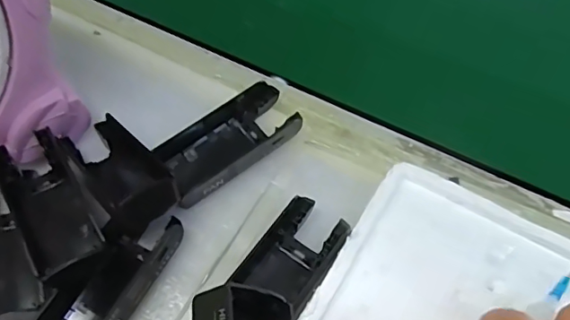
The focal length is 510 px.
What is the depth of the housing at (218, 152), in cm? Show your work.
Edge pixels: (178, 199), (302, 117)
Physical span ≈ 10.8 cm
Span in the image = sqrt((302 - 178)^2 + (199 - 117)^2) = 149 px
Depth = focal length * physical span / span in the image = 510 * 10.8 / 149 = 37.0 cm
